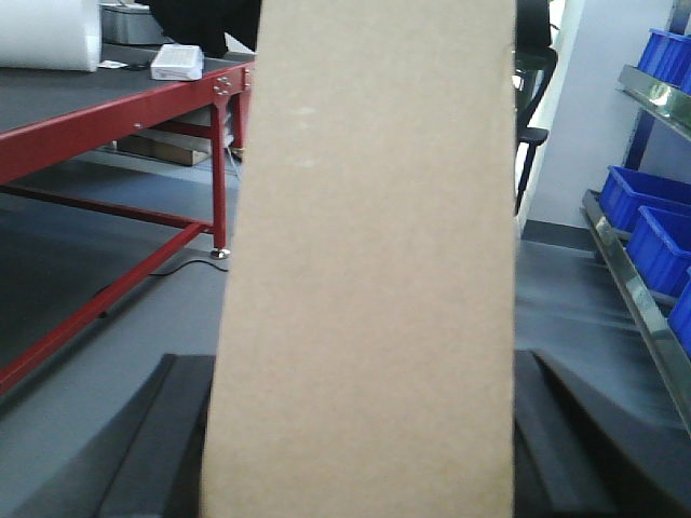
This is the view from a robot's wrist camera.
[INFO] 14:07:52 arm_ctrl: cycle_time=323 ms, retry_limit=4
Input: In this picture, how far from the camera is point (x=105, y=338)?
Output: 176.0 cm
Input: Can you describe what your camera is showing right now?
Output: A plain tan, cardboard-like surface fills the middle of the view, with dark gripper parts at the lower edges. Behind it is a room with a grey floor, a red-framed table with a dark top on the left, and blue bins on metal shelves on the right. Part of a black chair shows behind the tan object.
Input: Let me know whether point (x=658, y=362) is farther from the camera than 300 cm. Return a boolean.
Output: False
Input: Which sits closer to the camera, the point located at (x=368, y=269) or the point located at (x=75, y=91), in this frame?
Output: The point located at (x=368, y=269)
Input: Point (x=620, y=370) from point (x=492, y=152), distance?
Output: 199.0 cm
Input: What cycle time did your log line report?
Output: 323 ms
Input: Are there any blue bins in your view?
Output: Yes, on the right.
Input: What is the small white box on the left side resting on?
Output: The small white box is on the dark top of the red-framed table.
